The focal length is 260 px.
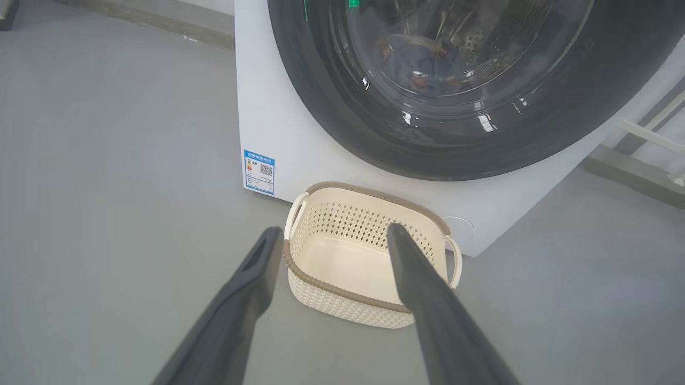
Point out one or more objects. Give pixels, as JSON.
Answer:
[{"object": "basket", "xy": [343, 291]}]

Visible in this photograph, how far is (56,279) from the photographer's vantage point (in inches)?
14.42
